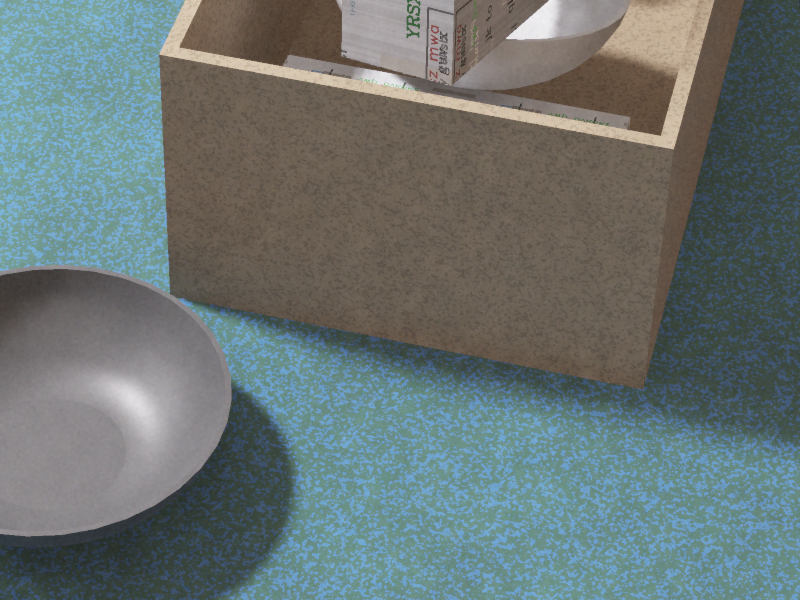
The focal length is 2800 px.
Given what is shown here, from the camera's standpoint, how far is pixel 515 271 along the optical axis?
1438 mm

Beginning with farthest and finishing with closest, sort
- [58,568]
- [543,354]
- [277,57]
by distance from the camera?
[277,57] → [543,354] → [58,568]

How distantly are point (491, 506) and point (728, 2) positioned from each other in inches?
13.14

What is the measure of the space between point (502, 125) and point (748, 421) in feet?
0.715

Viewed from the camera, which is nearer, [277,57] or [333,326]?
[333,326]

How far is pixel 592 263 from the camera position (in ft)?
4.660

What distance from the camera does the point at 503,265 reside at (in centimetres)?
143.7

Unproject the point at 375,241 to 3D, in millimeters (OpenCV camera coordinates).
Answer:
(-13, -30, 1447)

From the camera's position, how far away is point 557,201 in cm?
139.7

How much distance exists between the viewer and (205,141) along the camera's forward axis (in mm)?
1428

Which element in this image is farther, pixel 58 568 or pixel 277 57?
pixel 277 57

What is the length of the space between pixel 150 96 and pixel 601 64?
26.6 centimetres

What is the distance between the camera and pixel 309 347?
1490 mm

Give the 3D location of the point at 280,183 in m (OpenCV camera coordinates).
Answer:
(-0.061, -0.060, 1.435)

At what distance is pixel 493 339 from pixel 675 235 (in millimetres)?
113

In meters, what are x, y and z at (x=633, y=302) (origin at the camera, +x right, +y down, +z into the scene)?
(0.119, 0.001, 1.432)

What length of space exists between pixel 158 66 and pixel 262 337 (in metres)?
0.231

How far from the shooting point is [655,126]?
5.308ft

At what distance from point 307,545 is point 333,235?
16.7 centimetres

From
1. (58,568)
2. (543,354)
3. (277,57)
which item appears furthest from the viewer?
(277,57)

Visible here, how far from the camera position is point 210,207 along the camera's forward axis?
4.790 ft

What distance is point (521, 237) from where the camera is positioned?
142.0 cm

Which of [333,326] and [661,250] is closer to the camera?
[661,250]
